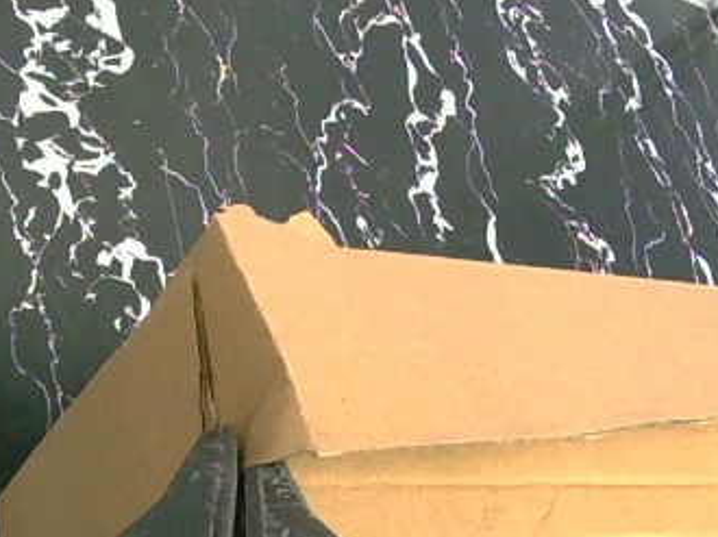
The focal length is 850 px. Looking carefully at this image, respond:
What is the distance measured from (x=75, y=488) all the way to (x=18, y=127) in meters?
0.209

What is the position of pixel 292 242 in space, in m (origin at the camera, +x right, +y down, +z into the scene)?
(-0.013, -0.005, 0.168)

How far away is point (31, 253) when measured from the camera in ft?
1.119

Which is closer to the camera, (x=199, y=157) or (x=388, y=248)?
(x=199, y=157)

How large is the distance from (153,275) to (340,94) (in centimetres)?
17.8

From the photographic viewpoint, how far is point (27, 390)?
31.3 cm

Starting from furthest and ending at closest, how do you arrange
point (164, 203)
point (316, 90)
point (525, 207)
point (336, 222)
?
1. point (525, 207)
2. point (316, 90)
3. point (336, 222)
4. point (164, 203)

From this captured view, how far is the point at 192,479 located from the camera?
0.372 feet

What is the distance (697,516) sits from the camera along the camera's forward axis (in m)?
0.210

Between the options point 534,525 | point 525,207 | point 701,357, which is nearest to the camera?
point 534,525

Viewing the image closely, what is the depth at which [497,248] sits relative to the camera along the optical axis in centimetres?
50.7

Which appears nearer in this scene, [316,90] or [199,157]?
[199,157]

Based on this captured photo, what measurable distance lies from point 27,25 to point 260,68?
0.125m

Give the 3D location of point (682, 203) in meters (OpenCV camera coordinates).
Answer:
(0.230, -0.045, 0.647)

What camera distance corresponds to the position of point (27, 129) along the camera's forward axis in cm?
36.8

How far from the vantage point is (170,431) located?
166mm

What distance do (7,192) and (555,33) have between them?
0.444 meters

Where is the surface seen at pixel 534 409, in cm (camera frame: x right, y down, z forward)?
(3.2, 2.6, 15.9)

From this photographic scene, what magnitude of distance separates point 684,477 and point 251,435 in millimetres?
128

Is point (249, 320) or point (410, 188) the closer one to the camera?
point (249, 320)

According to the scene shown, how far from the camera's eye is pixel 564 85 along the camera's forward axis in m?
0.631

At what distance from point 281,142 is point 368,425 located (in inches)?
13.11

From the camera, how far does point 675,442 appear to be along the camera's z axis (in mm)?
221
